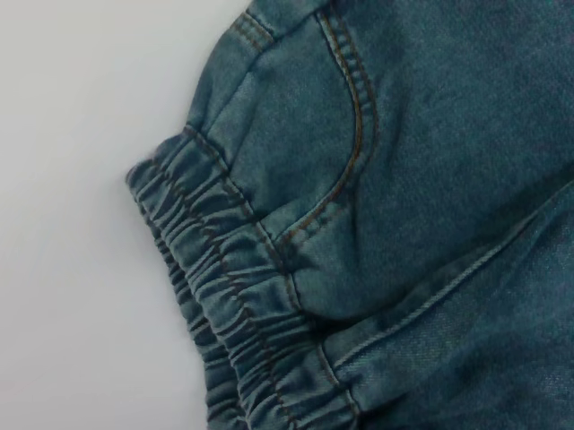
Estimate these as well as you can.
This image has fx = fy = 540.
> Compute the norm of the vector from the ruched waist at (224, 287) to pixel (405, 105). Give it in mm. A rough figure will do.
The distance separating the ruched waist at (224, 287) and pixel (405, 105) is roughly 115 mm.
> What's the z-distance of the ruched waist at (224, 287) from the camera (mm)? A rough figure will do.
The ruched waist at (224, 287) is at a depth of 243 mm.
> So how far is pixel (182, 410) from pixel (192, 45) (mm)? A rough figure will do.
Taking depth into account, pixel (182, 410) and pixel (192, 45) are 175 mm apart.
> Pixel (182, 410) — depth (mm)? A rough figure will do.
Pixel (182, 410) appears at a camera distance of 258 mm.
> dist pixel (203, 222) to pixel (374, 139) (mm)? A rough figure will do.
Measured point to point, pixel (203, 222) and pixel (374, 139) are 87 mm apart.
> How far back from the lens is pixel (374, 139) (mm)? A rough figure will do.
The image puts pixel (374, 139) at a depth of 247 mm.
